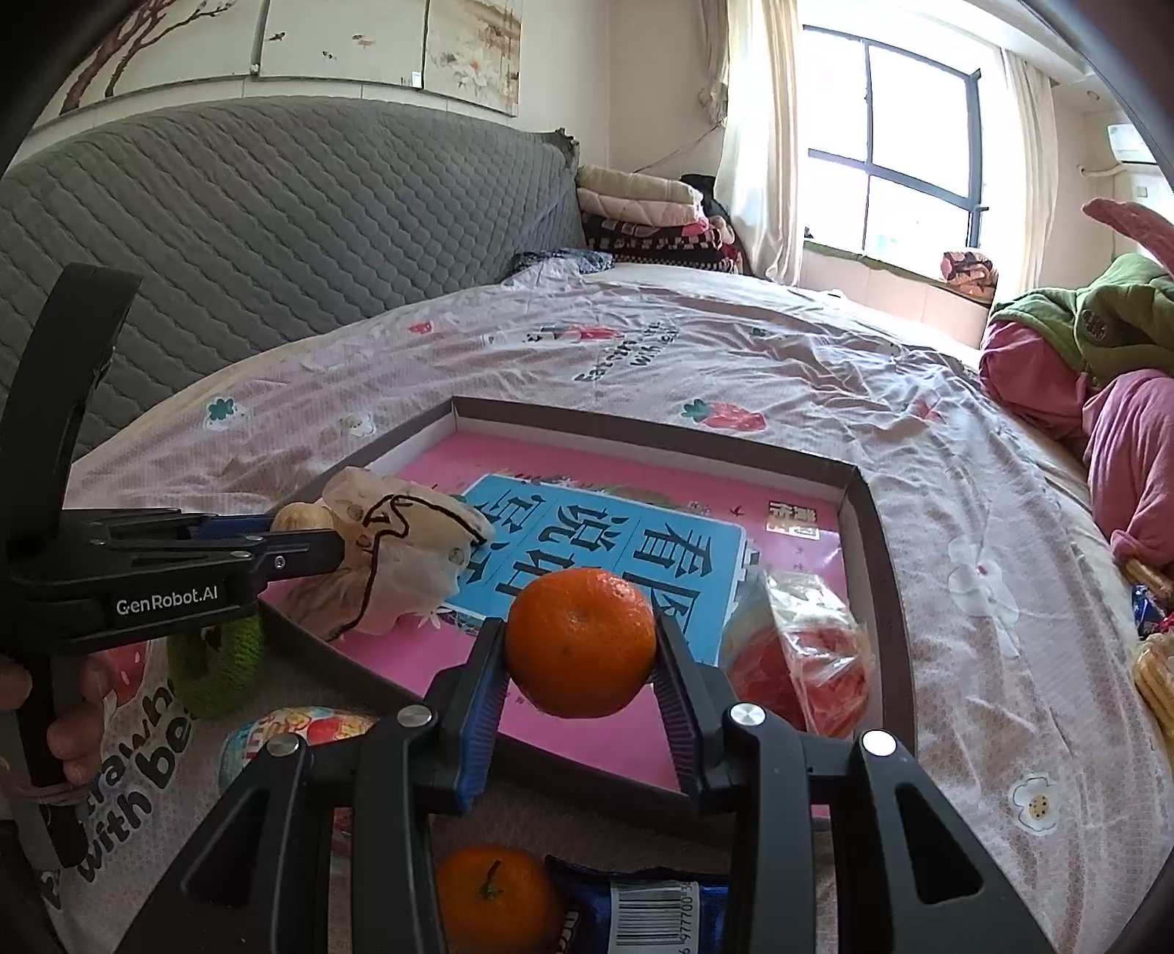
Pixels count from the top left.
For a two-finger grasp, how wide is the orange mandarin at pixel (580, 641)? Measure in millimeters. My estimate is 36 millimeters.
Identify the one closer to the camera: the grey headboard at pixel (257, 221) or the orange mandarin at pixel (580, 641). It's the orange mandarin.
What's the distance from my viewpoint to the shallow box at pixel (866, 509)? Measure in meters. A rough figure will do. 0.22 meters, roughly.
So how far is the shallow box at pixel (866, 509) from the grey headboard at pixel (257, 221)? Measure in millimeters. I'd say 939 millimeters.
